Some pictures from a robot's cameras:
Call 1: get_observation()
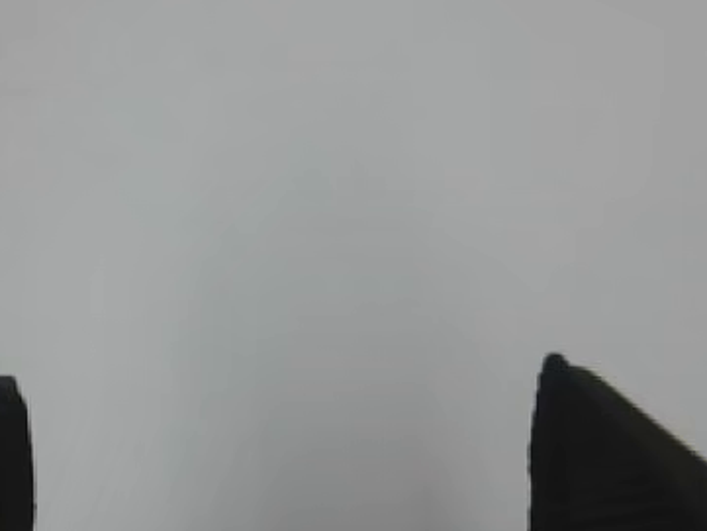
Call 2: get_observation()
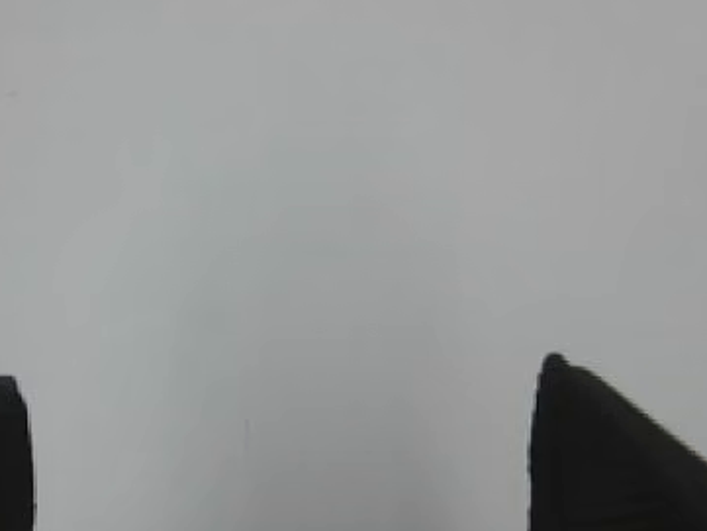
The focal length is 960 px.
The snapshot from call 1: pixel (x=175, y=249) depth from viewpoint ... 38.7 cm
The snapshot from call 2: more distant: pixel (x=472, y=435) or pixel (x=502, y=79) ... Pixel (x=502, y=79)
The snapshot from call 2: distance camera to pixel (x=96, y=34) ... 45.5 cm
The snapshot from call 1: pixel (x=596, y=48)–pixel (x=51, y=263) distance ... 28.2 cm
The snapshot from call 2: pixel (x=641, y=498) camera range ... 9.5 cm
